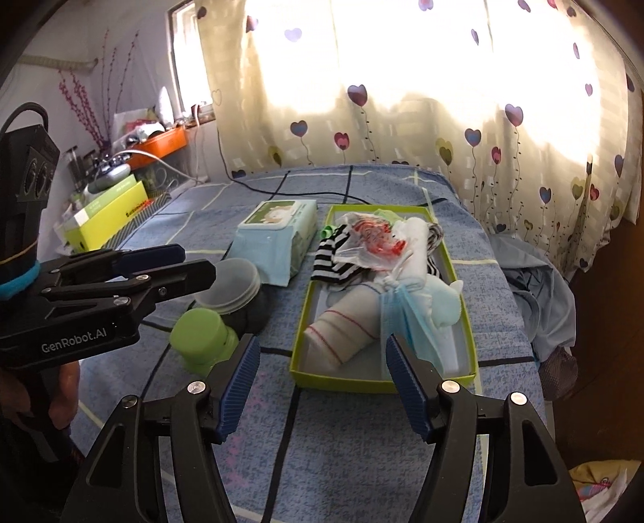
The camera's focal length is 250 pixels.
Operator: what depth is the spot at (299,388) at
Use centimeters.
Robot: 20.2cm
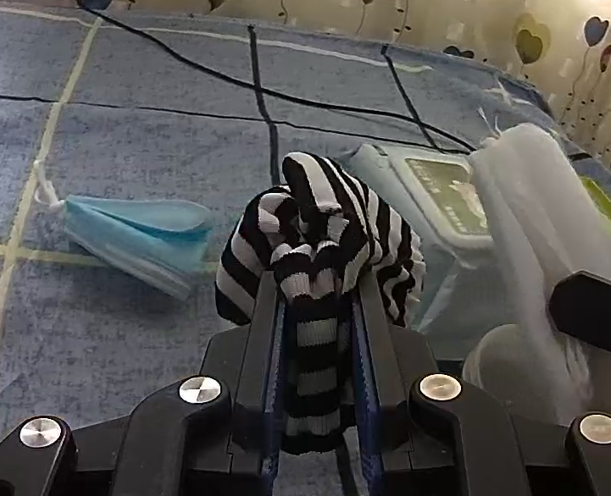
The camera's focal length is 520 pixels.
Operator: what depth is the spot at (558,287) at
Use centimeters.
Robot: 13.9cm
